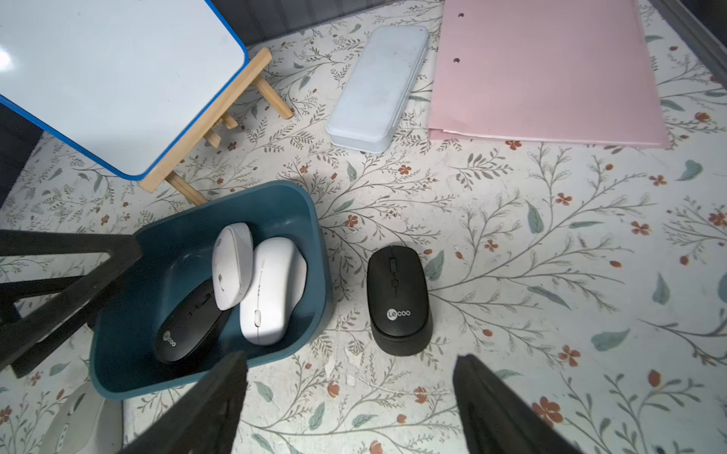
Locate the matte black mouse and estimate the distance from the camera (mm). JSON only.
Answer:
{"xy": [188, 322], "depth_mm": 278}

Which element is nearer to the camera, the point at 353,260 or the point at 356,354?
the point at 356,354

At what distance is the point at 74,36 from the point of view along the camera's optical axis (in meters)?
0.234

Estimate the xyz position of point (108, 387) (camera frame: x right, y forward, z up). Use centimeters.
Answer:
(-22.3, 23.2, -14.1)

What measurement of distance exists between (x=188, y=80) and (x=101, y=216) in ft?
1.000

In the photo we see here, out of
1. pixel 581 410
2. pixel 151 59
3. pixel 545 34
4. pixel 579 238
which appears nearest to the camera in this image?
pixel 581 410

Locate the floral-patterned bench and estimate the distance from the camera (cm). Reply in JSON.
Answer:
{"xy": [551, 255], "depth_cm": 24.8}

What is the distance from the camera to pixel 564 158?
0.282 meters

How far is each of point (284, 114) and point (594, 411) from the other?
46.6 cm

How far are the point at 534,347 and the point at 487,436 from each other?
0.193 metres

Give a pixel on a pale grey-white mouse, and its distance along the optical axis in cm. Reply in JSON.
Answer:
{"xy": [232, 267], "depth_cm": 26.5}

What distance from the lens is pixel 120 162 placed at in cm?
27.7

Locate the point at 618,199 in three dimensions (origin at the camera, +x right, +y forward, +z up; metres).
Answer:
(0.265, 0.253, 0.021)

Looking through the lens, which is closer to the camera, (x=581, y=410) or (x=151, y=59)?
(x=581, y=410)

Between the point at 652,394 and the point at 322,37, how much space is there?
599 millimetres

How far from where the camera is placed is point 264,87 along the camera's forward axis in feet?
1.210

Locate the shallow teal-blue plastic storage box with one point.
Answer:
[319,275]

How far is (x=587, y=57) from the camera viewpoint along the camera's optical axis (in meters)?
0.316

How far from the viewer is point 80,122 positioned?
0.250 metres

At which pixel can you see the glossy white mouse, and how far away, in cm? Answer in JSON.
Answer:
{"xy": [271, 290], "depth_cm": 26.7}

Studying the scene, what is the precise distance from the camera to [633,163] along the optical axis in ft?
0.860

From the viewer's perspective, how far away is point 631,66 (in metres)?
0.299
